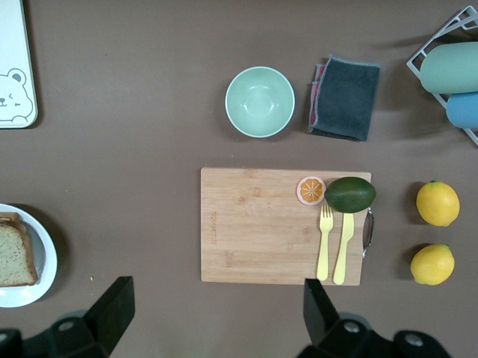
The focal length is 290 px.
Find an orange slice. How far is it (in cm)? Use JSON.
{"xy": [311, 188], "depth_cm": 55.7}
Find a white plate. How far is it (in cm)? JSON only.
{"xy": [24, 294], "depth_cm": 61.1}
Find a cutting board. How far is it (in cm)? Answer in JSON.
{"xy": [261, 235], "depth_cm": 57.9}
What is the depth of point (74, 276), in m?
0.623
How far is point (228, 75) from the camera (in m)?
0.545
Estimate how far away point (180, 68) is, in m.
0.545
